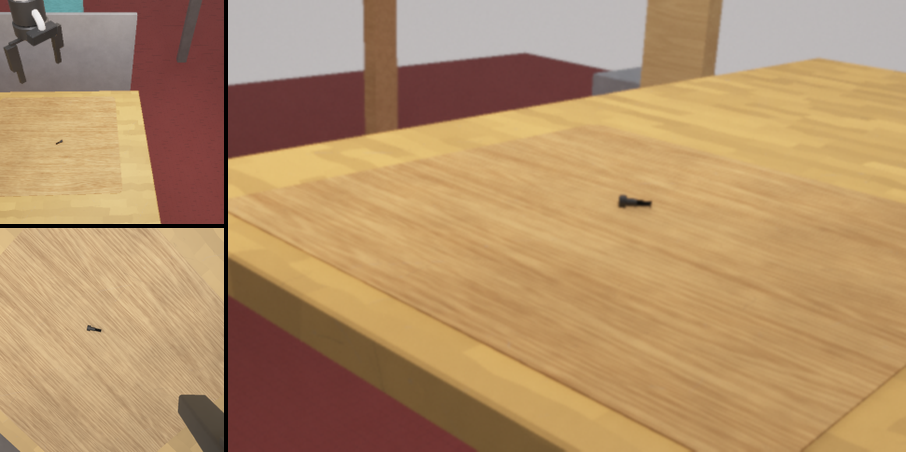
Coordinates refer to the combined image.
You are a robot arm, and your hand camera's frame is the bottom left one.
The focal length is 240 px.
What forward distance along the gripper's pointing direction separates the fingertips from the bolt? about 26.9 cm
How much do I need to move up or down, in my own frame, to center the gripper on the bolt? 0.2 cm up
